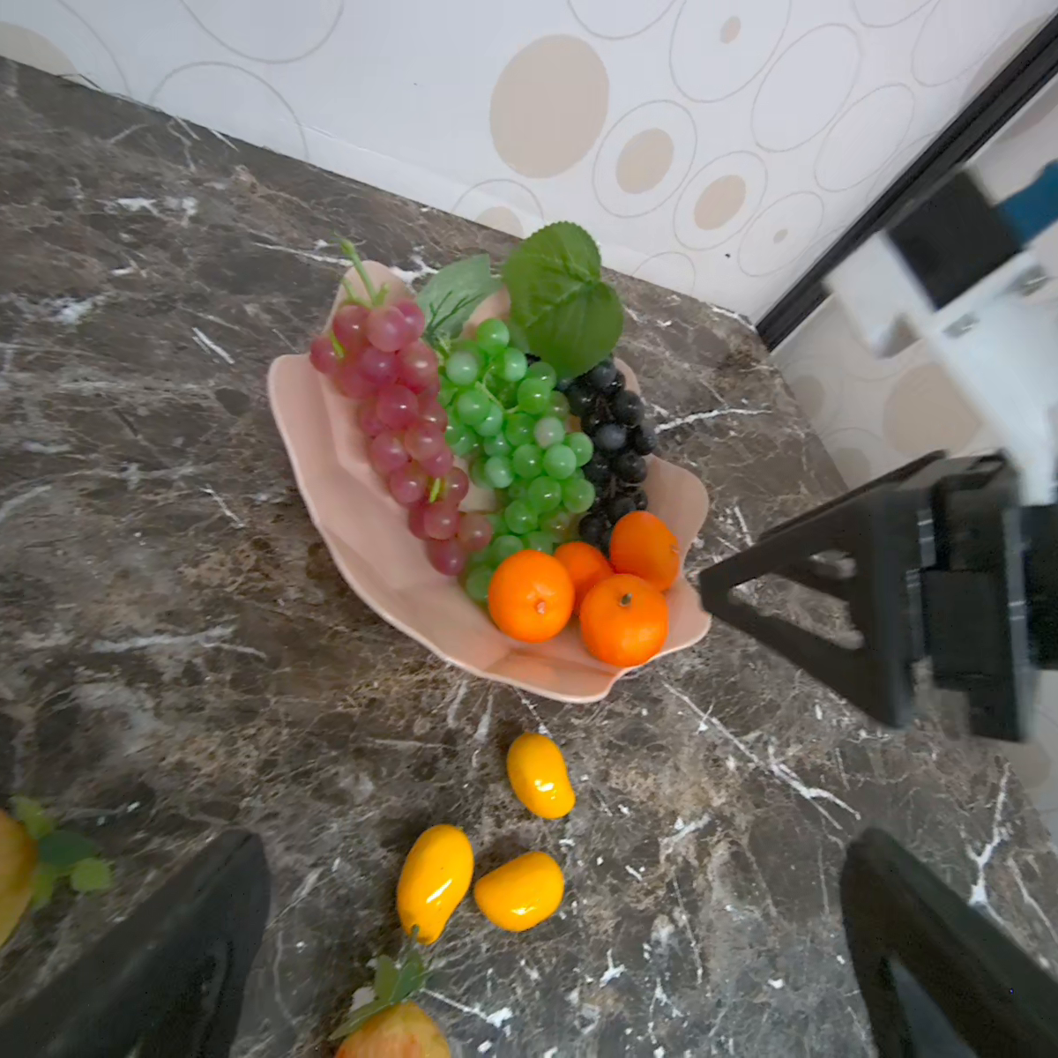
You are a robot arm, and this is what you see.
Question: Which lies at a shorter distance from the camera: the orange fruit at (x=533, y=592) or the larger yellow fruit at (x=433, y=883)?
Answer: The larger yellow fruit.

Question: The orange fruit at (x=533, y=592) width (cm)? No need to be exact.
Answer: 4 centimeters.

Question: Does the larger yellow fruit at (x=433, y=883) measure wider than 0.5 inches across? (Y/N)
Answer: Y.

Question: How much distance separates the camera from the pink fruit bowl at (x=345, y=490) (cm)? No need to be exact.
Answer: 28 centimeters.

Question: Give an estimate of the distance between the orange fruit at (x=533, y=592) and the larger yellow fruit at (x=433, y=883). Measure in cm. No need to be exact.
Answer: 12 centimeters.

